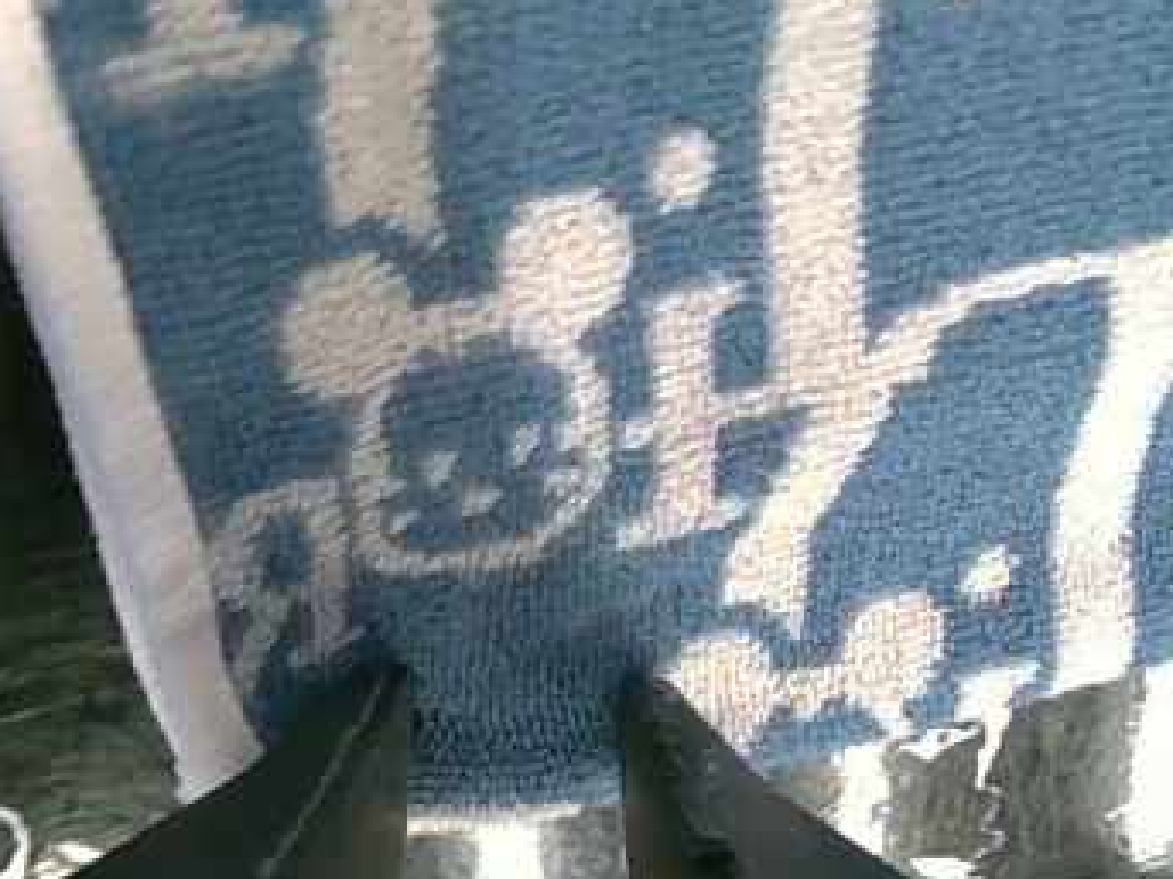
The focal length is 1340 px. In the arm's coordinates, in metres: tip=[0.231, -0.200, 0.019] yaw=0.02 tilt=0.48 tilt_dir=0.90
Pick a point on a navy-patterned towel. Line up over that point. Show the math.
Navy-patterned towel: at (846, 220)
Going straight down, the gripper lands at: (504, 715)
Error right in the picture ≈ 0.033 m
Error up in the picture ≈ 0.054 m
Picture right, in the arm's axes = (cos(yaw), sin(yaw)) = (cos(0.02), sin(0.02)) = (1.000, 0.020)
Picture up, in the arm's axes = (-sin(yaw), cos(yaw)) = (-0.020, 1.000)
Move = error right * picture right + error up * picture up = 0.033 * (1.000, 0.020) + 0.054 * (-0.020, 1.000) = (0.032, 0.055) m
New position = tip + move = (0.231, -0.200) + (0.032, 0.055) = (0.263, -0.145) m
Distance to move = sqrt(0.032^2 + 0.055^2) = 0.064 m
Lined up before the move (within 0.02 m)? 0.064 >= 0.02, so no
